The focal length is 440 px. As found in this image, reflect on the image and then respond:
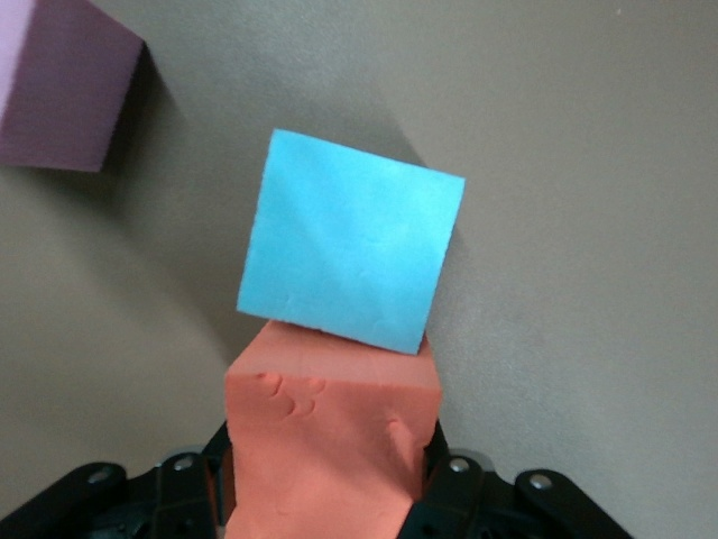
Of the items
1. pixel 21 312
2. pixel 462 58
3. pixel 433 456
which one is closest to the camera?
pixel 433 456

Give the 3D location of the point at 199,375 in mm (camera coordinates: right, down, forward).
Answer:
(-78, 48, 207)

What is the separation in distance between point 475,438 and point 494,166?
0.422 feet

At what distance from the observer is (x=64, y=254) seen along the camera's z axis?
0.198 m

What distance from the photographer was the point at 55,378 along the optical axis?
209mm

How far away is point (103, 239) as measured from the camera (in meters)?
0.197

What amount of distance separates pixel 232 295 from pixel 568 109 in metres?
0.169

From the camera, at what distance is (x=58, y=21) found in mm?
137

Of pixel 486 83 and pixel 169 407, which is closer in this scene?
pixel 486 83

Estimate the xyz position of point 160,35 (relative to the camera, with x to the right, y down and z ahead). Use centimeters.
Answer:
(-8.5, -10.0, 18.1)

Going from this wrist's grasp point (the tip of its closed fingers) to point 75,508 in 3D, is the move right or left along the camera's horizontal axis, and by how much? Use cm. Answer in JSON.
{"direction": "left", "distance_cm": 5.3}

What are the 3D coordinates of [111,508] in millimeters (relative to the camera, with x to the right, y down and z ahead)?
(-59, 55, 102)

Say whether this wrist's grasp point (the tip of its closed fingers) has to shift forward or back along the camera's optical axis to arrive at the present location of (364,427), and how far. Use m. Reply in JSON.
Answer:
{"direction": "back", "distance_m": 0.039}

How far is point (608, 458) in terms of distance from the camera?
0.695 feet

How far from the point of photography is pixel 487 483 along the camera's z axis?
4.38 inches

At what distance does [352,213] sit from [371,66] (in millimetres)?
84

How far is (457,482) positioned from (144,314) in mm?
161

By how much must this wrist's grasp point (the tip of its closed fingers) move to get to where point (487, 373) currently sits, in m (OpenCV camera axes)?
(0.069, -0.015, 0.041)

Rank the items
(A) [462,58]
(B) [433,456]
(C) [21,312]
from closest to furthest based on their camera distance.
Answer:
(B) [433,456]
(A) [462,58]
(C) [21,312]

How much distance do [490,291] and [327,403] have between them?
0.105m

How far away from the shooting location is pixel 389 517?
131 mm

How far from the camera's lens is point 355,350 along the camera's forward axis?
142mm

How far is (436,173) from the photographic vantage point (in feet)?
0.431

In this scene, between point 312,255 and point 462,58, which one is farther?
point 462,58

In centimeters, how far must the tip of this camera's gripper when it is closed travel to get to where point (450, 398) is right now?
6.8

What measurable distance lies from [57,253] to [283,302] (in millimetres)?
130

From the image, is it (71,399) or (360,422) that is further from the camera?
(71,399)
